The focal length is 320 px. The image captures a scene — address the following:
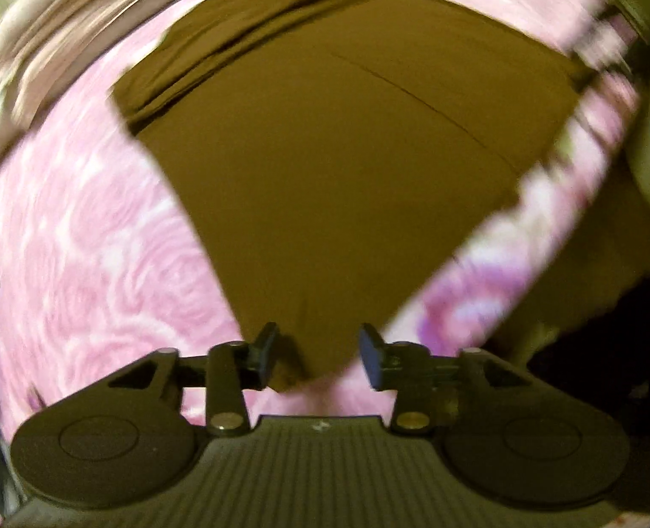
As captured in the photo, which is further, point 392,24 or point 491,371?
point 392,24

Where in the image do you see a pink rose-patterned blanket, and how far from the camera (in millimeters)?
(96, 260), 254 millimeters

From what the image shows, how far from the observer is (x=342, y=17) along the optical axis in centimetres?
30.5

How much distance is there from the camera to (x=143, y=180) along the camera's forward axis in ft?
0.898

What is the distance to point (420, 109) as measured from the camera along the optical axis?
0.769 feet

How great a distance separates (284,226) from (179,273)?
91mm

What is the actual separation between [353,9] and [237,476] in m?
0.452

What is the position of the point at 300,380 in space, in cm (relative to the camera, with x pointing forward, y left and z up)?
(18.5, 1.5, -7.1)

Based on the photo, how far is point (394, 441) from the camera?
0.185ft

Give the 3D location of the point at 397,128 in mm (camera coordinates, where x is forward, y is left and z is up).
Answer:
(231, -57, 107)

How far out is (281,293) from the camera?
202 mm

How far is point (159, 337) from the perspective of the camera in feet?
0.701

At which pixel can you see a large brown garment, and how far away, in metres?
[351, 175], 0.223 metres

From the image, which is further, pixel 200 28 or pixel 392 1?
pixel 200 28

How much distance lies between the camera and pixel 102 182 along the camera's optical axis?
0.964ft

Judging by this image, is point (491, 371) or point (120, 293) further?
point (120, 293)

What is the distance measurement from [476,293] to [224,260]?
0.569ft

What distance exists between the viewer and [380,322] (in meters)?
0.189

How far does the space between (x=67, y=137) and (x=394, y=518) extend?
1.966ft
